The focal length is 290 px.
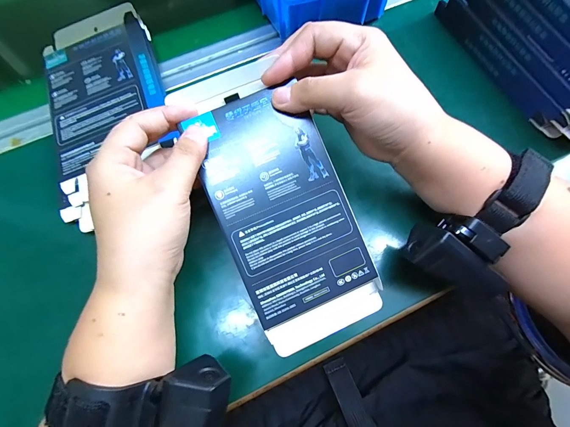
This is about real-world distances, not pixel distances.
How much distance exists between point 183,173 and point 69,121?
185 mm

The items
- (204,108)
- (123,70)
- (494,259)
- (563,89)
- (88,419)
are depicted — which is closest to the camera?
(88,419)

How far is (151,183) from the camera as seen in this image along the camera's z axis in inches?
7.00

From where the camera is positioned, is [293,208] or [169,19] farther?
[169,19]

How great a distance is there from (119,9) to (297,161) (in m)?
0.284

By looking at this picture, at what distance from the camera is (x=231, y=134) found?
8.63 inches

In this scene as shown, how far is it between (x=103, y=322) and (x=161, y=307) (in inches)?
1.20

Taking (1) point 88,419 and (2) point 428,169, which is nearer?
(1) point 88,419

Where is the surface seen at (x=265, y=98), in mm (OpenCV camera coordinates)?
(-14, -86, 220)

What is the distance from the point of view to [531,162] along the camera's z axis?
19.8 centimetres

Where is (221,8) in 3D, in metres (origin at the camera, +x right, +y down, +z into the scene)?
(-0.139, -0.452, 0.648)

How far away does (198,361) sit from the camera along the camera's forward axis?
17.6 centimetres

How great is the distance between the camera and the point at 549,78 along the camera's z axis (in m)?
0.262

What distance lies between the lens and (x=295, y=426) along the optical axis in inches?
12.20

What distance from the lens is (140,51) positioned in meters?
0.301

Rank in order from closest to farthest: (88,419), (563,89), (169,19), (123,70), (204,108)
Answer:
(88,419) → (204,108) → (563,89) → (123,70) → (169,19)

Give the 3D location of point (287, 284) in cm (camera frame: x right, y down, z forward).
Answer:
(0.2, 5.2, 21.7)

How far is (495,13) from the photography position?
0.928 feet

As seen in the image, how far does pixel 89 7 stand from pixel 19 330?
60.7 centimetres

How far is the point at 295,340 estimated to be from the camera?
0.751 ft

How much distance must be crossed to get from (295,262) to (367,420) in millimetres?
186

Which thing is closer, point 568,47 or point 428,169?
point 428,169

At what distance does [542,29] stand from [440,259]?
23.1 cm
